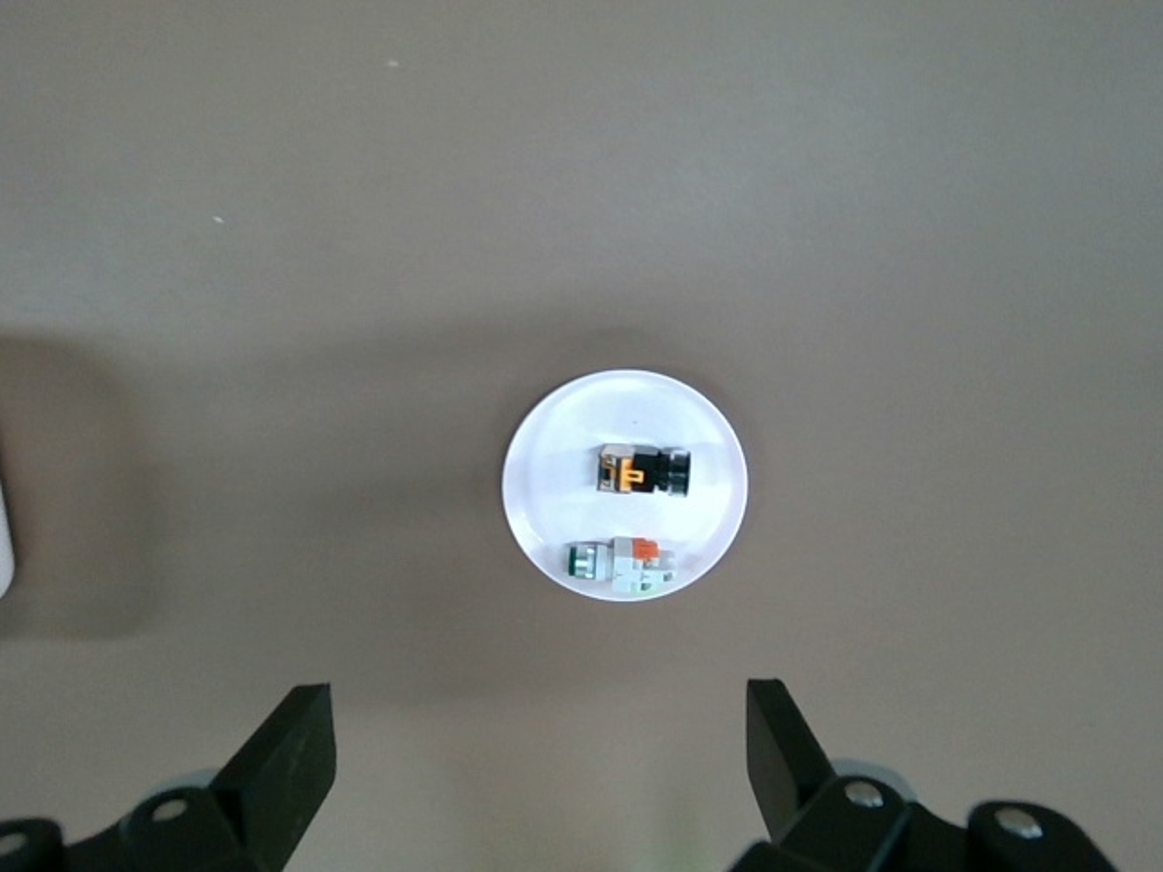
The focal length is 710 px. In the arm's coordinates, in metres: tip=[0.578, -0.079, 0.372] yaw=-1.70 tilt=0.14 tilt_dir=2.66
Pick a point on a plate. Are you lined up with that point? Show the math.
Plate: at (555, 507)
Going straight down, the gripper lands at: (590, 393)
Gap right in the image ≈ -0.029 m
Gap up in the image ≈ -0.090 m
Image right, in the arm's axes = (cos(yaw), sin(yaw)) = (cos(-1.70), sin(-1.70)) = (-0.129, -0.992)
Image up, in the arm's axes = (-sin(yaw), cos(yaw)) = (0.992, -0.129)
Move = gap right × image right + gap up × image up = -0.029 × (-0.129, -0.992) + (-0.090) × (0.992, -0.129) = (-0.086, 0.040) m
Goal = tip + move = (0.578, -0.079) + (-0.086, 0.040) = (0.492, -0.039) m
Length of the move = √((-0.086)² + 0.040²) = 0.095 m
Lined up (within 0.02 m)? 0.095 ≥ 0.02, so no
